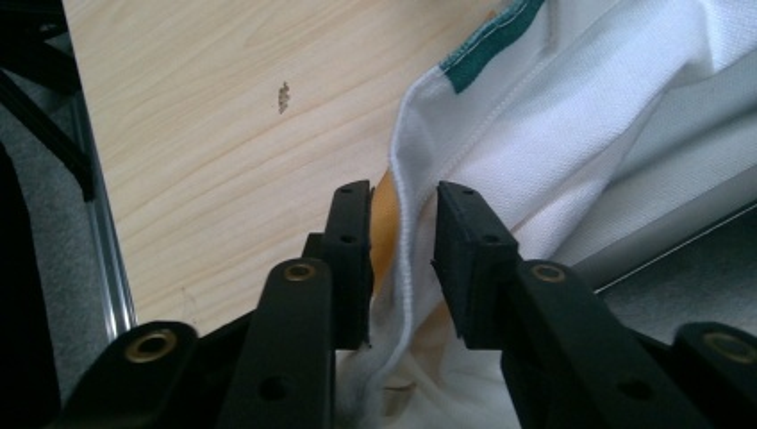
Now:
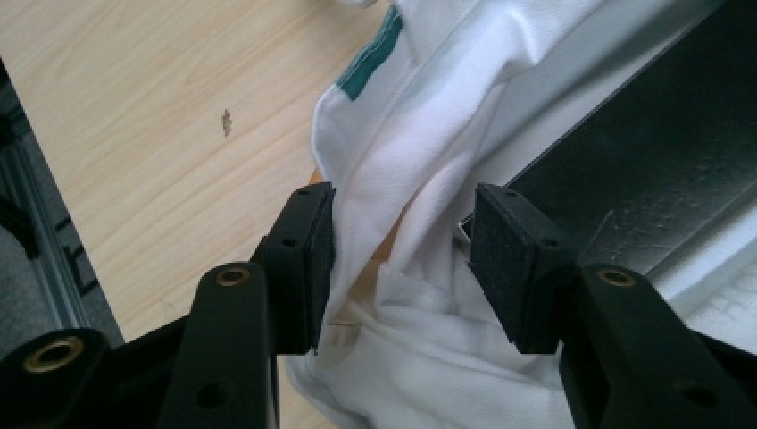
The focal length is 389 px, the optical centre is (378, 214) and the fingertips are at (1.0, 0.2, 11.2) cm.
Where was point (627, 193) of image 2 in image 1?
out of view
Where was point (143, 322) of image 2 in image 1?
[160, 312]
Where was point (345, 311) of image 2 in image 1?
[401, 367]
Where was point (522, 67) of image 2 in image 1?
[699, 74]
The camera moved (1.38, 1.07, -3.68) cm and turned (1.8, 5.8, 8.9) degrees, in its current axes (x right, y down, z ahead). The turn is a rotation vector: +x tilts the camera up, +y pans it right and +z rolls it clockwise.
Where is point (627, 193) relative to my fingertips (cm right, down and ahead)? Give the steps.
Same point in image 1: out of view, so can't triangulate
Depth: about 12.1 cm
Right of the camera = (x - centre x) * depth / focal length = (627 - 378) * 12.1 / 389 = 7.7 cm
Down from the camera = (y - centre y) * depth / focal length = (193 - 214) * 12.1 / 389 = -0.7 cm
From the fingertips = (right, down, depth) - fingertips = (7.7, -0.7, 12.1) - (1.0, 0.2, 11.2) = (6.7, -0.9, 0.9) cm
Between the fingers? no
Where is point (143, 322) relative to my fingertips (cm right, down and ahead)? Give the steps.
Same point in image 1: (160, 312)
Lens distortion: small
With the camera's turn undone = (160, 312) rotated by (-1.8, -5.8, -8.9) degrees = (123, 370)
Shift in y = 370 - 322 = 48 px
Pixels from centre = 370 - 214 = 156 px
Depth = (focal length * move down - pixels from centre * move ahead) / shift = (389 * 1.07 - 156 * (-3.68)) / 48 = (416.23 - (-574.08)) / 48 = 990.31 / 48 = 20.6 cm
Right of the camera: about -12.6 cm
Down from the camera: about 5.8 cm
From the fingertips = (right, down, depth) - fingertips = (-12.6, 5.8, 20.6) - (1.0, 0.2, 11.2) = (-13.6, 5.6, 9.4) cm
Between the fingers? no
